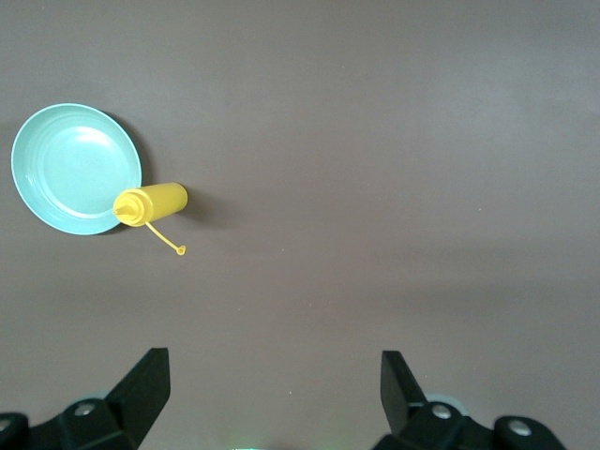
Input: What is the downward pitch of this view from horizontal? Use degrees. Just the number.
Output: 80
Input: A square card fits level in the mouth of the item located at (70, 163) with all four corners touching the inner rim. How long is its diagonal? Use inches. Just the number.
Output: 7.2
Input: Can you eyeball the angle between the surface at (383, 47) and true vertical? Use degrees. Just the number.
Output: 90
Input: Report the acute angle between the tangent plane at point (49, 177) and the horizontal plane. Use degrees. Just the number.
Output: 4
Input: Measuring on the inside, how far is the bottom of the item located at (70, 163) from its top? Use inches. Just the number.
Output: 0.7
